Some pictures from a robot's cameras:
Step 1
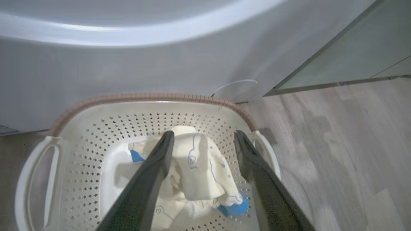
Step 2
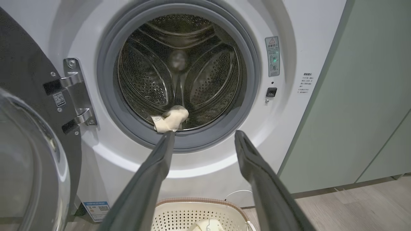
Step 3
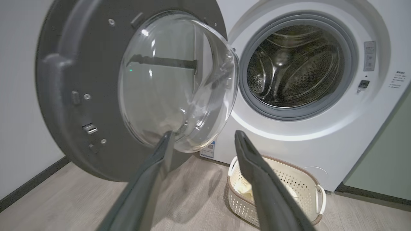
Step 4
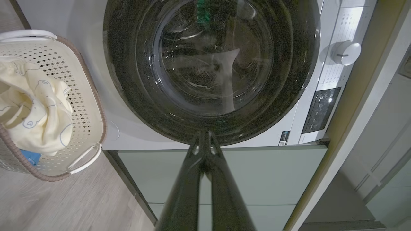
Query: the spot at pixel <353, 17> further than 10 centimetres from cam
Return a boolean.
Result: true
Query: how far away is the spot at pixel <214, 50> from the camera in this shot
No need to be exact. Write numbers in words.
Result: forty-one centimetres
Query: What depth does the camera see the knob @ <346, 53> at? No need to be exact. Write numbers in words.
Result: thirty-four centimetres
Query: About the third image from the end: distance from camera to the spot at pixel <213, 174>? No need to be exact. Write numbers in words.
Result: forty-five centimetres
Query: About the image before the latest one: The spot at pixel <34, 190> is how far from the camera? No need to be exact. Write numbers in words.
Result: seventy centimetres
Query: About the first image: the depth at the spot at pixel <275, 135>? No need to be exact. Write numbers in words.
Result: forty-seven centimetres
